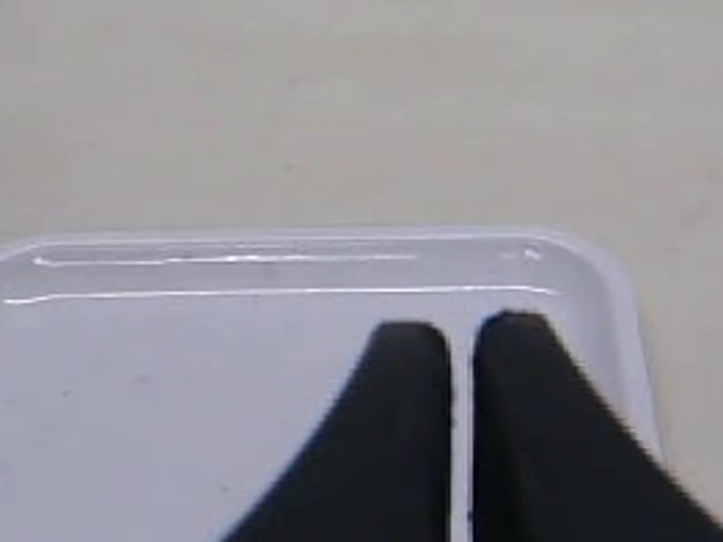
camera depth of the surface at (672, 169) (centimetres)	43.9
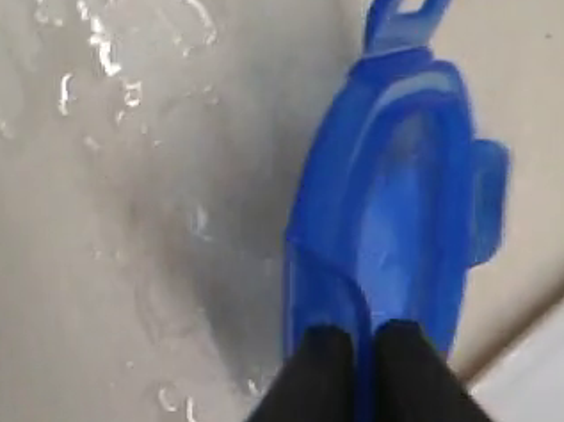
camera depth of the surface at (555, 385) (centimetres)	25.4
